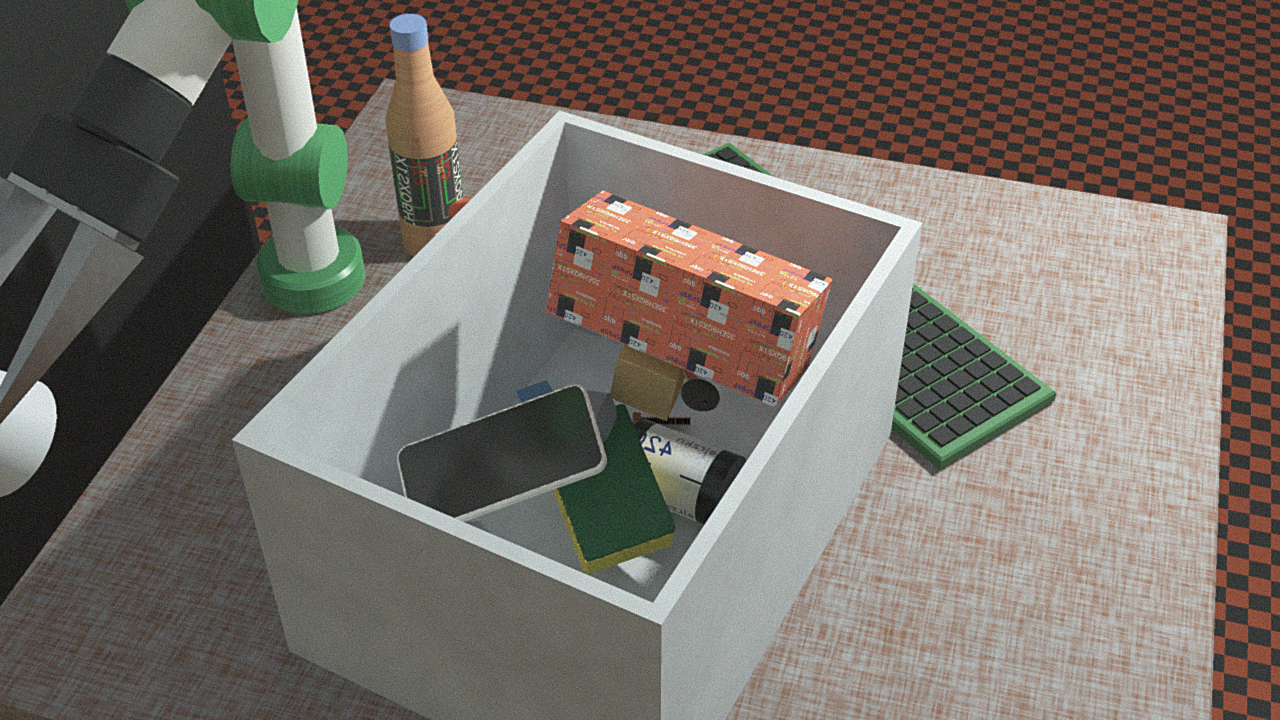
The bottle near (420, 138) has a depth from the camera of 133.8 centimetres.
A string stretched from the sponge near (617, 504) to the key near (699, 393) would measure 10.8 centimetres.
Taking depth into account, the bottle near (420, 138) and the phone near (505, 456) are 37.9 centimetres apart.
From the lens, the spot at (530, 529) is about 119.5 centimetres away.
